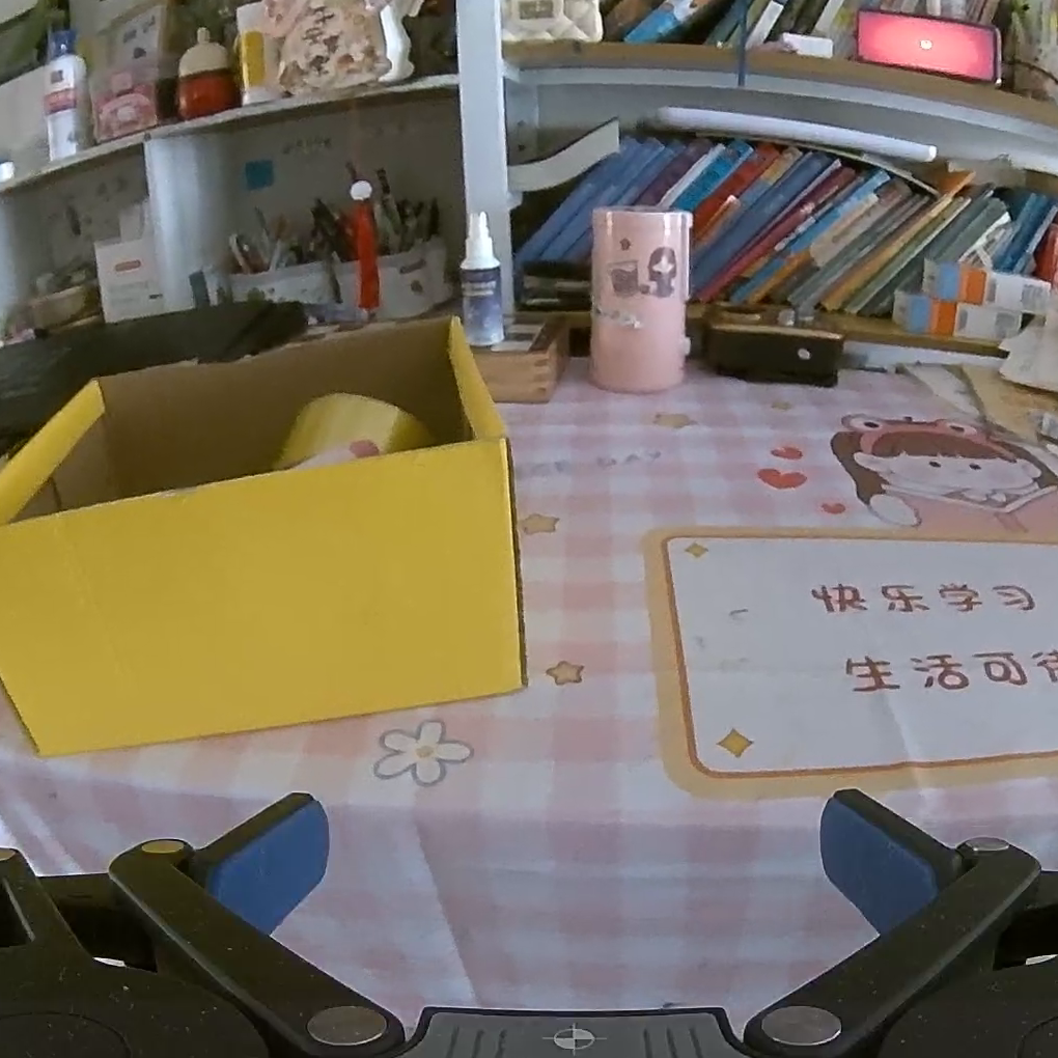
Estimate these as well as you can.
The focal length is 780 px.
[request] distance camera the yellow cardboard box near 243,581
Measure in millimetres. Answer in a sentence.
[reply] The camera is separated from the yellow cardboard box near 243,581 by 273 mm.
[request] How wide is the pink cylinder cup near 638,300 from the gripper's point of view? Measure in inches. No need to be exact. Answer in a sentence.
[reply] The pink cylinder cup near 638,300 has a width of 3 in.
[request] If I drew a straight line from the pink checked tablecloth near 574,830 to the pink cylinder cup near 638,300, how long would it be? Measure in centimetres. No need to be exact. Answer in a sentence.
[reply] The pink checked tablecloth near 574,830 and the pink cylinder cup near 638,300 are 48 cm apart.
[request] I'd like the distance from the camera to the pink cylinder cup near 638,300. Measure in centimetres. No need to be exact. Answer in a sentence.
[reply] The camera sees the pink cylinder cup near 638,300 at a depth of 62 cm.
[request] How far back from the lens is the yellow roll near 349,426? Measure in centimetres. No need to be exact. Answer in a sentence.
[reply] From where the picture was taken, the yellow roll near 349,426 is about 38 cm away.
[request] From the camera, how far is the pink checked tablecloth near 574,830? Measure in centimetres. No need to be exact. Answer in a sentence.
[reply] The distance between the lens and the pink checked tablecloth near 574,830 is 28 cm.
